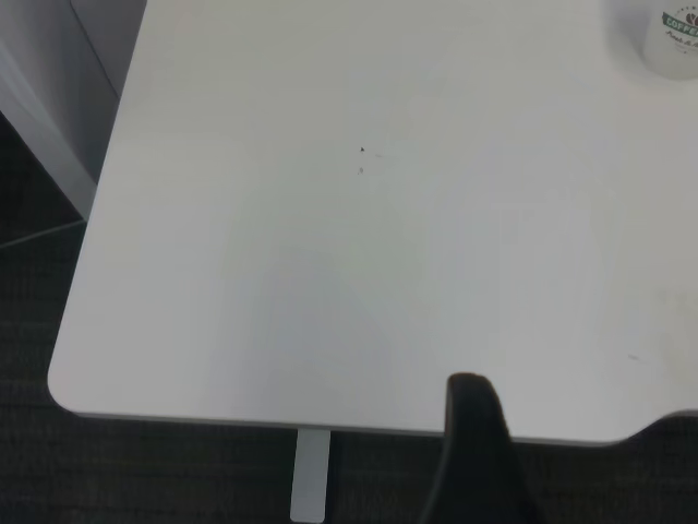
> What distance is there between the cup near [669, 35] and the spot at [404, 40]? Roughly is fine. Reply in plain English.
They're about 227 mm apart.
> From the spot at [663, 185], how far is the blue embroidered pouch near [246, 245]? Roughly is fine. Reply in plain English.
I don't see any blue embroidered pouch in this image.
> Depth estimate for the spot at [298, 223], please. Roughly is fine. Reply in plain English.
About 547 mm.
